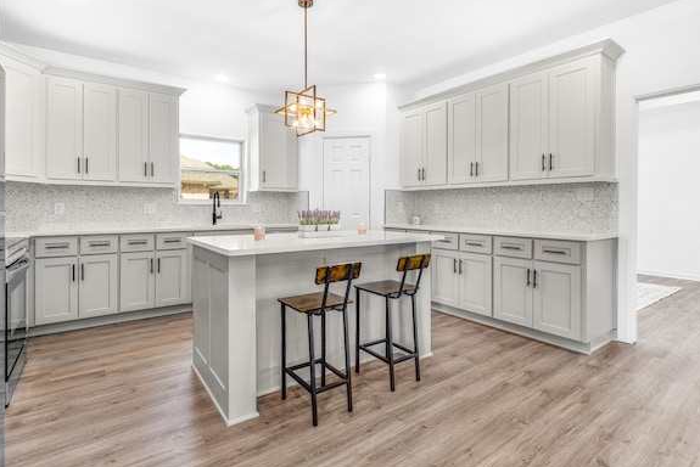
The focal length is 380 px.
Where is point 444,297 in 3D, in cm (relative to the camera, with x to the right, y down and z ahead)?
(112, 75, 460)

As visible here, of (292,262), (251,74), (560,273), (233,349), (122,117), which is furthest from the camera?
(251,74)

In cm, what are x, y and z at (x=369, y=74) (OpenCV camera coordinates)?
(26, -214, 515)

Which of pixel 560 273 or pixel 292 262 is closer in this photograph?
pixel 292 262

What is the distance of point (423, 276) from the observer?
319cm

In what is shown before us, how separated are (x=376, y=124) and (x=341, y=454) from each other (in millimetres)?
4383

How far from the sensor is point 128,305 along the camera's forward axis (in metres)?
4.12

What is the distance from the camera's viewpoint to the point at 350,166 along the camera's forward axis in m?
5.55

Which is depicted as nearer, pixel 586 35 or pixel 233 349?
pixel 233 349

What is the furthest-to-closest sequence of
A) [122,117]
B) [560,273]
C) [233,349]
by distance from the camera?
[122,117] → [560,273] → [233,349]

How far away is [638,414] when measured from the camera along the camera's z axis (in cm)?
245

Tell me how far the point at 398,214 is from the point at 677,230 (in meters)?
4.99

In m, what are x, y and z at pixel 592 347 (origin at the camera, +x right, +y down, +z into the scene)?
(2.14, 1.00, 3.49)

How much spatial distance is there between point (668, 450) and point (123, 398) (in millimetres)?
3217

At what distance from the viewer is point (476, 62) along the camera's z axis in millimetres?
4735

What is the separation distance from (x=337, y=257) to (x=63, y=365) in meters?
2.37

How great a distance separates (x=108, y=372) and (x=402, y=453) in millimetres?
2298

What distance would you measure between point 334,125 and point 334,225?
9.66 ft

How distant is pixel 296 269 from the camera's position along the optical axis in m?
2.71

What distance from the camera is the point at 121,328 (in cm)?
396

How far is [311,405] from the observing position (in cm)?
247

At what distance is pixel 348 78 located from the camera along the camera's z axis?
17.3ft

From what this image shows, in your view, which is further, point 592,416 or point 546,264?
point 546,264
